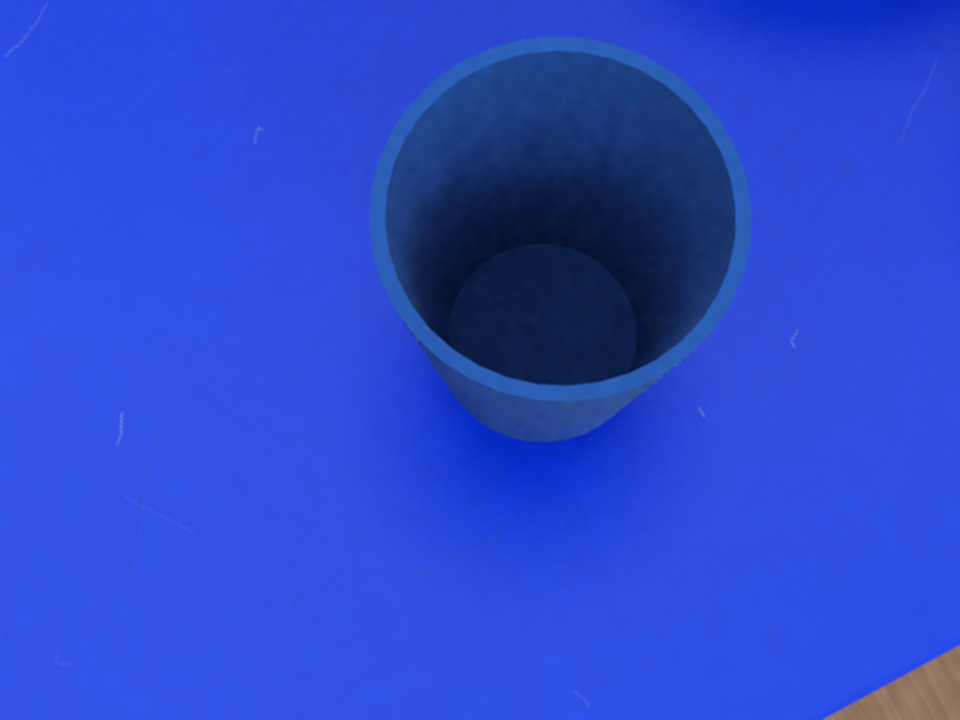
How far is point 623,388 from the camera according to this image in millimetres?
344

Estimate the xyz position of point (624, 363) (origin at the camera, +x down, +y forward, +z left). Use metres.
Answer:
(0.001, 0.440, -0.034)

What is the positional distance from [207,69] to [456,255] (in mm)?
86

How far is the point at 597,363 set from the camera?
440 millimetres

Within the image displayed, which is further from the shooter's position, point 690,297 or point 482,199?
point 482,199

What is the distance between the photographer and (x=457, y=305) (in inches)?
17.44

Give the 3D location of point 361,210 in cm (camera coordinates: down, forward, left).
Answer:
(-3.7, 45.3, 2.9)

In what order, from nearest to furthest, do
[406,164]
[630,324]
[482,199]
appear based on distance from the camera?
[406,164] → [482,199] → [630,324]

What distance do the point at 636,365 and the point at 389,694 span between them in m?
0.095

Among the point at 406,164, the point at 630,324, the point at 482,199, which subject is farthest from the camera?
the point at 630,324

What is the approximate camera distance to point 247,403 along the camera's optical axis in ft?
1.448

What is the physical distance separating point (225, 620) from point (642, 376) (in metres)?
0.136

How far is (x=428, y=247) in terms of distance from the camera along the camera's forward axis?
1.317ft

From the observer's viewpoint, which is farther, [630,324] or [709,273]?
[630,324]

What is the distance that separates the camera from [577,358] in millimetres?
440

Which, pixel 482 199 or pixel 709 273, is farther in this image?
pixel 482 199

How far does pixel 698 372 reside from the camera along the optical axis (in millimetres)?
444

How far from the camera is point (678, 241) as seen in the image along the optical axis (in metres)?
0.395

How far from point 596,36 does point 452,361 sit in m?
0.148

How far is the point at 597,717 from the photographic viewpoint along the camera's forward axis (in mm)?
425

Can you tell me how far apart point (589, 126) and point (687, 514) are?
0.101m

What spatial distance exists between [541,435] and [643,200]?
2.33 inches

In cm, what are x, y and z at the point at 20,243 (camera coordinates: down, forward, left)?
(-2.8, 45.0, 11.2)
